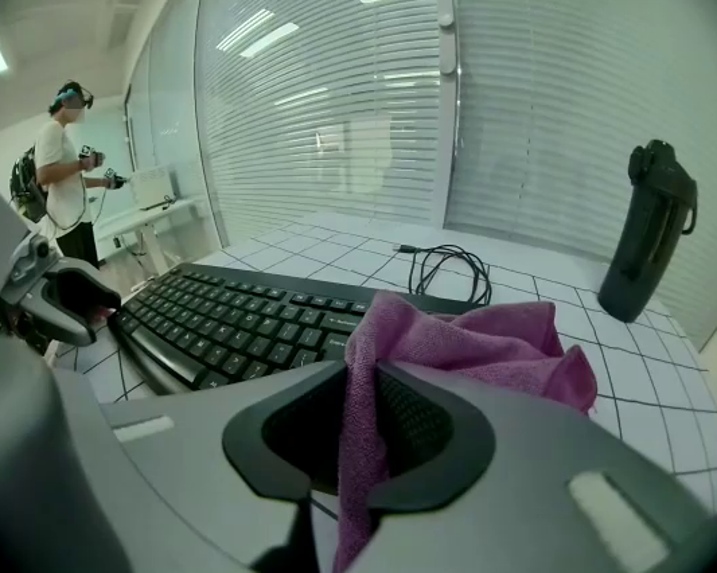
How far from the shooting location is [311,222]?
461 mm

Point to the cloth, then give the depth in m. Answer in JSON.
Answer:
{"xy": [467, 345], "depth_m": 0.109}

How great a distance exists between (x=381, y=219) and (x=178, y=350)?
452 millimetres

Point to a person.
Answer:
(63, 171)

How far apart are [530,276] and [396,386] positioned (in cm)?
28.7

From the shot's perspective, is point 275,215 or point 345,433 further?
point 275,215

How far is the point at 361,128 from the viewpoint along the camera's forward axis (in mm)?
405

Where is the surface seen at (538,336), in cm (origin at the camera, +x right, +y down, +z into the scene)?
(12.8, 4.0, 11.7)

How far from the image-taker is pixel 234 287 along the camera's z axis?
0.20 m

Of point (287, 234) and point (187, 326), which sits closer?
point (187, 326)

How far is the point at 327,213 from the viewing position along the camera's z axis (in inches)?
20.75

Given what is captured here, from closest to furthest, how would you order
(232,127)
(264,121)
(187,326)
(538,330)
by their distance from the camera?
(538,330) → (187,326) → (264,121) → (232,127)

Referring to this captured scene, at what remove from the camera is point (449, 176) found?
0.37 m

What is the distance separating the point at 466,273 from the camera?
25.7cm

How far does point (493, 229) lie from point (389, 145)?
1.003 ft

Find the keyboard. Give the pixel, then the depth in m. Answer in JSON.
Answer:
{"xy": [237, 320], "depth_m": 0.160}

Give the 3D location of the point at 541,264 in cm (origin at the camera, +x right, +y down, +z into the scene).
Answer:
(30.9, -2.9, 27.3)

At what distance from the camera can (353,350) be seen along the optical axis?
11.4 cm

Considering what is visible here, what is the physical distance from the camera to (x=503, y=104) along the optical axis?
0.810 feet

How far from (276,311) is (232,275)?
0.327ft
